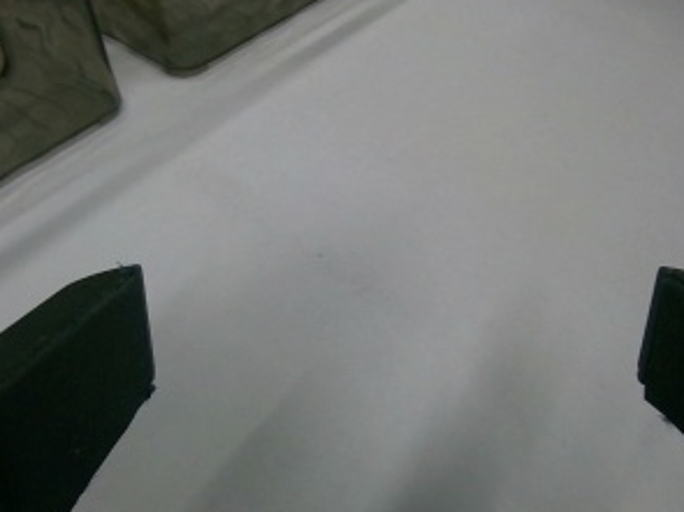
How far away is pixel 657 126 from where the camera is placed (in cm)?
21.1

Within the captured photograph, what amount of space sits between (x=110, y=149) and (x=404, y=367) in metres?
0.129

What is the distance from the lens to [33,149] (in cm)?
16.8

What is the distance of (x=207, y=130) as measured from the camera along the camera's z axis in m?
0.189

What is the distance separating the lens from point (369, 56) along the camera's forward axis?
0.227 m

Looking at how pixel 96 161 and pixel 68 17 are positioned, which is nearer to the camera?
pixel 68 17

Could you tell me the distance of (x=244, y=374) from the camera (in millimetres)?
133

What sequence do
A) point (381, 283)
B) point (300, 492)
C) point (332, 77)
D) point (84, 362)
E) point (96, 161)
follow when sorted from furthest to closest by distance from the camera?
1. point (332, 77)
2. point (96, 161)
3. point (381, 283)
4. point (300, 492)
5. point (84, 362)

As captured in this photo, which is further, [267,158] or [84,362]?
[267,158]

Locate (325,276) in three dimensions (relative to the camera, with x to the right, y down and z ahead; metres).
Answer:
(-0.005, 0.006, 0.153)

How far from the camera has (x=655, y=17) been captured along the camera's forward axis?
274 mm

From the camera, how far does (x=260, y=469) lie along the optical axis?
119mm

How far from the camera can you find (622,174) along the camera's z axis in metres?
0.191

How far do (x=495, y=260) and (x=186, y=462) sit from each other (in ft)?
0.350

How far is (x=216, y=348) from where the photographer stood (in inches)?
5.37

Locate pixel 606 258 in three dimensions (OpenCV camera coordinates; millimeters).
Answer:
(88, 1, 165)

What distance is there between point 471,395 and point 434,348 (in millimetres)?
16

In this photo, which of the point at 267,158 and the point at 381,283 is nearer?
the point at 381,283

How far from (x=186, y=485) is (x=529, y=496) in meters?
0.080

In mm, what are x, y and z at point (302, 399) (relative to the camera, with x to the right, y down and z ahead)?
(-10, 37, 129)

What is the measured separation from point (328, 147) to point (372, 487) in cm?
11.9

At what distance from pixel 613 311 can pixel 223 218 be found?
0.412ft

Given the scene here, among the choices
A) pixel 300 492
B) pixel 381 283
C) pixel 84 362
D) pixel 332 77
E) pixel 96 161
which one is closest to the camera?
pixel 84 362
